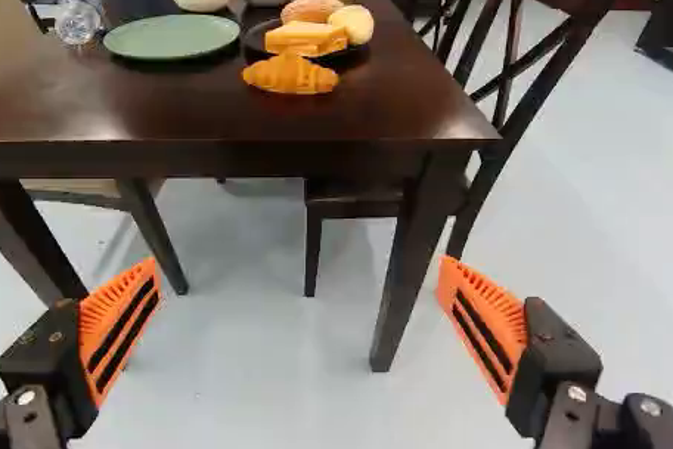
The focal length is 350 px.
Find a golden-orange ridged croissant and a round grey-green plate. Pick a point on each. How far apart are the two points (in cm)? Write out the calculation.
Golden-orange ridged croissant: at (287, 73), depth: about 50.1 cm
Round grey-green plate: at (161, 36), depth: about 68.7 cm
Difference in the image plane: about 28.5 cm
Depth difference = 68.7 - 50.1 = 18.6 cm
Total distance = sqrt(difference in the image plane^2 + depth difference^2) = sqrt(28.5^2 + 18.6^2) = 34.0 cm
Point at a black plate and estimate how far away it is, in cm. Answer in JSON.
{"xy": [253, 42], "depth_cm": 64.5}
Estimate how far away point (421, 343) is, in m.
0.93
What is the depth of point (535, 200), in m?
1.35
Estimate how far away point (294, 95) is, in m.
0.51
